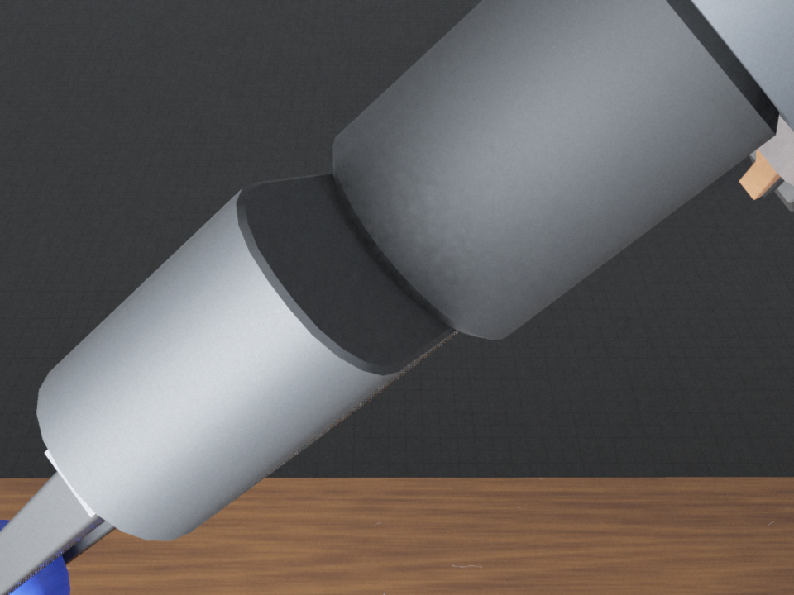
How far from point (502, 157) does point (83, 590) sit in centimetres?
64.0

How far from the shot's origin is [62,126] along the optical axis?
3.175 metres

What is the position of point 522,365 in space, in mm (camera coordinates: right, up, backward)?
(290, -158, -2262)

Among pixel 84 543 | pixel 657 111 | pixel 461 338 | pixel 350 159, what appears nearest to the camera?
pixel 657 111

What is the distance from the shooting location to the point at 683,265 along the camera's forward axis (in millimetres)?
2577

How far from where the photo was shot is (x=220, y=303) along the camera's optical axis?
16.0cm

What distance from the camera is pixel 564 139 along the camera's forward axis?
174 millimetres

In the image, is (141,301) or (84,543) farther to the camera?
(84,543)

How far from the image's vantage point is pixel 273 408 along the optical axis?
164 millimetres

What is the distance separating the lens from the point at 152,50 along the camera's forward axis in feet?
11.951

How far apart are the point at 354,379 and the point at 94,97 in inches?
134.28

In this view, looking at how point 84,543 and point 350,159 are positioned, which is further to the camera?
point 84,543

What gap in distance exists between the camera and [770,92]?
15.9 centimetres

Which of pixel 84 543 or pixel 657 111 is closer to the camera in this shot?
pixel 657 111

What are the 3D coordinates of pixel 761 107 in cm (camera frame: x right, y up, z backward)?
(6.5, 3.4, -17.3)

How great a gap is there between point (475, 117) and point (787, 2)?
2.17 inches

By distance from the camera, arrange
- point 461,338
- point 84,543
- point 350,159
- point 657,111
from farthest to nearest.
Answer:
1. point 461,338
2. point 84,543
3. point 350,159
4. point 657,111

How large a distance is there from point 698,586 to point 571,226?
0.614 m

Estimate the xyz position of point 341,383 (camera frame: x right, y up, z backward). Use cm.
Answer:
(-0.9, -1.4, -16.3)

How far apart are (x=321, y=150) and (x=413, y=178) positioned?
2911 mm

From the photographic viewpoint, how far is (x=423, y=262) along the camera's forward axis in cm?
18.7

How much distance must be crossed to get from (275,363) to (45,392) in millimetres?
52

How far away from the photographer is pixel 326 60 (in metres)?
3.580
